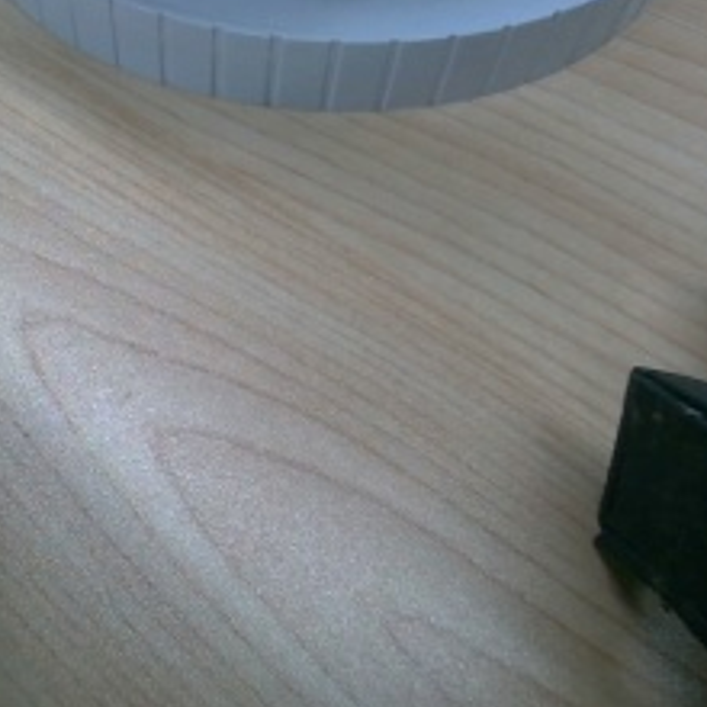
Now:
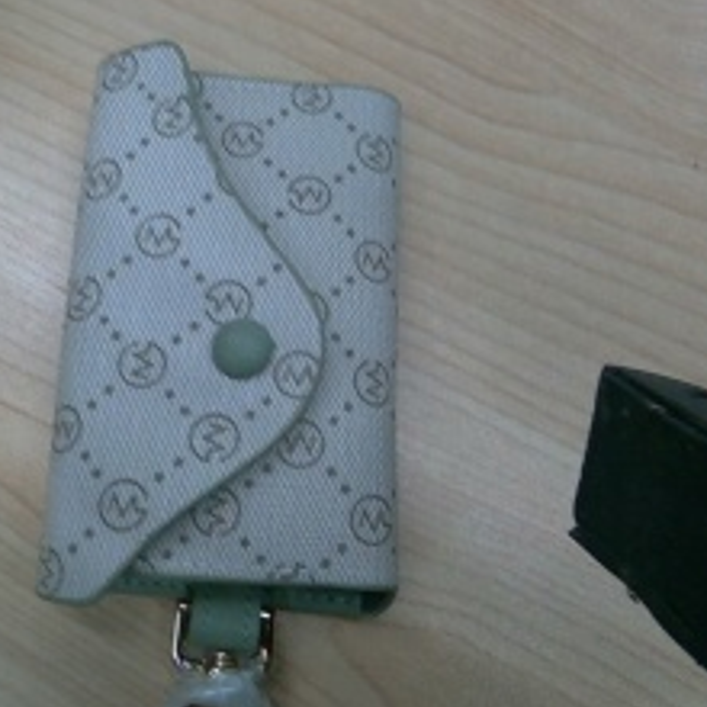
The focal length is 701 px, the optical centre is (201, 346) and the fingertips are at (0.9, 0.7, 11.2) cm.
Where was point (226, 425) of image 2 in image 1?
out of view
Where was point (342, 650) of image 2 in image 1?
out of view
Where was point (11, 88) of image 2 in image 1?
[563, 233]
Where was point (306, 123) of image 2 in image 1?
out of view
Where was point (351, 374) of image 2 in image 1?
out of view
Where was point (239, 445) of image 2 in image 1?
out of view
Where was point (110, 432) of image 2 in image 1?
out of view
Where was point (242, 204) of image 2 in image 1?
out of view
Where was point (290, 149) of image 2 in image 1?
out of view
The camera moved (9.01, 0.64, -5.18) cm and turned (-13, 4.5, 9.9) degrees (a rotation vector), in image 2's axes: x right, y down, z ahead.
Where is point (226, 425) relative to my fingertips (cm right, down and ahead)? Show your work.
Match in image 1: out of view, so can't triangulate
Depth ~ 12.0 cm
Right of the camera = (x - centre x) * depth / focal length = (226 - 201) * 12.0 / 701 = 0.4 cm
Down from the camera = (y - centre y) * depth / focal length = (425 - 346) * 12.0 / 701 = 1.4 cm
Offset = (right, down, depth) - fingertips = (0.4, 1.4, 12.0) - (0.9, 0.7, 11.2) = (-0.5, 0.7, 0.8) cm
Between the fingers? maybe
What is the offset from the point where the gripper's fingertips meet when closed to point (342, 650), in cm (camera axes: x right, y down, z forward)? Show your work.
Match in image 1: out of view, so can't triangulate
Depth ~ 13.3 cm
Right of the camera = (x - centre x) * depth / focal length = (342 - 201) * 13.3 / 701 = 2.7 cm
Down from the camera = (y - centre y) * depth / focal length = (650 - 346) * 13.3 / 701 = 5.8 cm
Offset = (right, down, depth) - fingertips = (2.7, 5.8, 13.3) - (0.9, 0.7, 11.2) = (1.8, 5.1, 2.1) cm
Between the fingers? no
